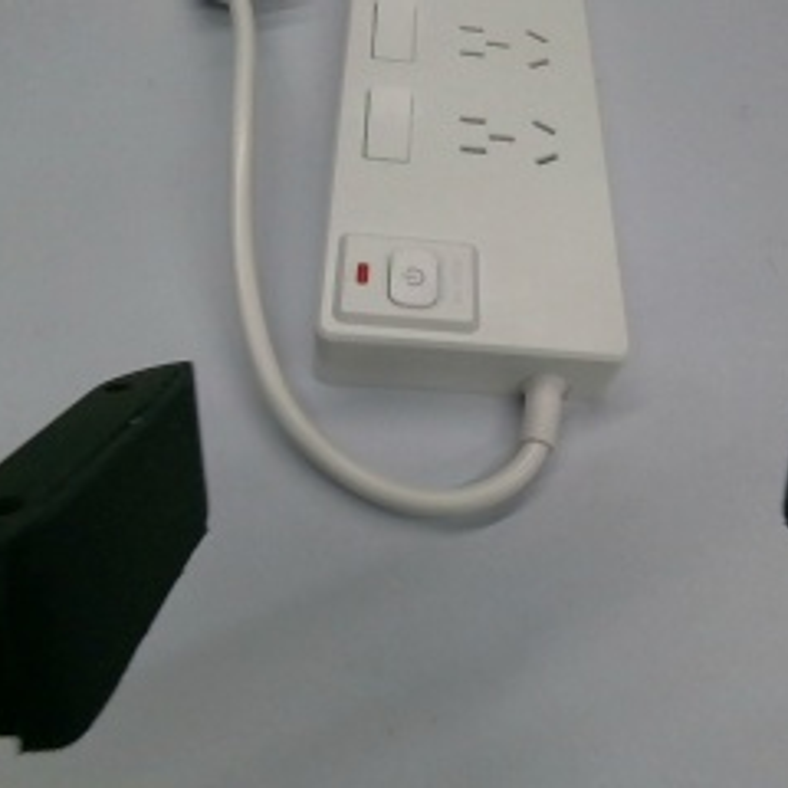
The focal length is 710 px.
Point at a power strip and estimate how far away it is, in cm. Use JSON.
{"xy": [471, 303], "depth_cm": 19.2}
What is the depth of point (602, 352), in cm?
19.4
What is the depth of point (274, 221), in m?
0.227
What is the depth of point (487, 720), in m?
0.170
